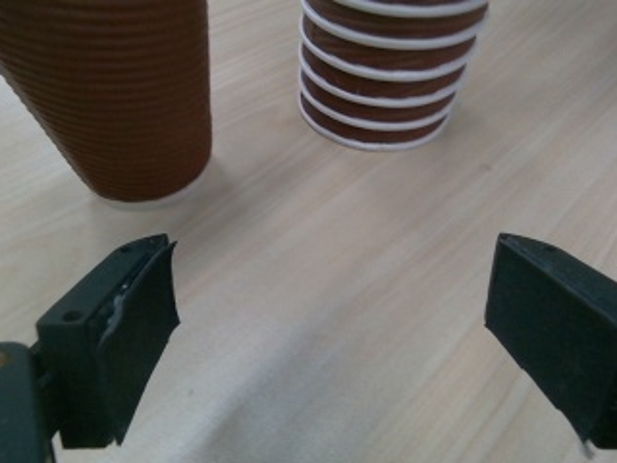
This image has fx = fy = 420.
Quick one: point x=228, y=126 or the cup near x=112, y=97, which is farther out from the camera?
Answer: Point x=228, y=126 is farther.
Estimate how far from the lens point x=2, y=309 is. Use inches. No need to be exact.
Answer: Depth: 6 in.
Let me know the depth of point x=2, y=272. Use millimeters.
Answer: 166 mm, roughly.
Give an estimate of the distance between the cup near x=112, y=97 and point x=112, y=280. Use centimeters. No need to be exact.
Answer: Straight line: 9 cm.
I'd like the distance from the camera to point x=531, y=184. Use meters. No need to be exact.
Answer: I'd estimate 0.21 m.
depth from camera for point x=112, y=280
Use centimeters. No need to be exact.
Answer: It's roughly 8 cm from the lens.
